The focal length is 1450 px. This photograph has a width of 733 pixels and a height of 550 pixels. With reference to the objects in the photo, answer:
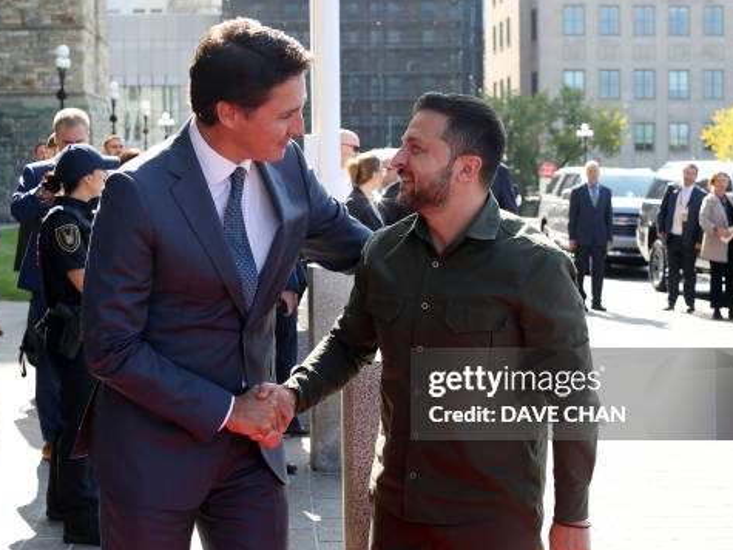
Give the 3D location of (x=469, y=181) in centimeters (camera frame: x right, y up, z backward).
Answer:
(24, 22, -344)

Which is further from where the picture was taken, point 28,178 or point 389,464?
point 28,178

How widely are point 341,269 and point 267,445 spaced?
0.78m

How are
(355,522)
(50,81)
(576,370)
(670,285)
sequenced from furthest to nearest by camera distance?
(50,81) > (670,285) > (355,522) > (576,370)

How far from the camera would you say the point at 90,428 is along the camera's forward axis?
3.57 m

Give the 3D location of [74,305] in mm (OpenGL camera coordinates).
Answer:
(-1288, -133, -6368)

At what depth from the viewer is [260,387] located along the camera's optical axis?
134 inches

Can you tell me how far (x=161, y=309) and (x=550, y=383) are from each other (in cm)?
91

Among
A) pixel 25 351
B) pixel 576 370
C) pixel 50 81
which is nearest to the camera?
pixel 576 370

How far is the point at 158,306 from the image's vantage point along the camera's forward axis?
11.0 feet

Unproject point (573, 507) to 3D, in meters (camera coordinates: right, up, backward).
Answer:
(0.48, -0.54, -3.39)

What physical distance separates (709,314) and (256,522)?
16744 mm

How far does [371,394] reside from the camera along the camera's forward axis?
5432mm

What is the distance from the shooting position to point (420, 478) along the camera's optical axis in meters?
3.37

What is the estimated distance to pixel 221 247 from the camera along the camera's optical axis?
10.9ft

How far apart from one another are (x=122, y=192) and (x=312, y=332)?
4882 mm

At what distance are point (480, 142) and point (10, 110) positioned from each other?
201 feet

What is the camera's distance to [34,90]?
2466 inches

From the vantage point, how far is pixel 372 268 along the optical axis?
3504 mm

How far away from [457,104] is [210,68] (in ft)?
1.93

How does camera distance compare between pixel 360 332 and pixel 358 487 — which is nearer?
pixel 360 332

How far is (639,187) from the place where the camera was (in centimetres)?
2870

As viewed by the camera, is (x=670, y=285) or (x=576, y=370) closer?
(x=576, y=370)
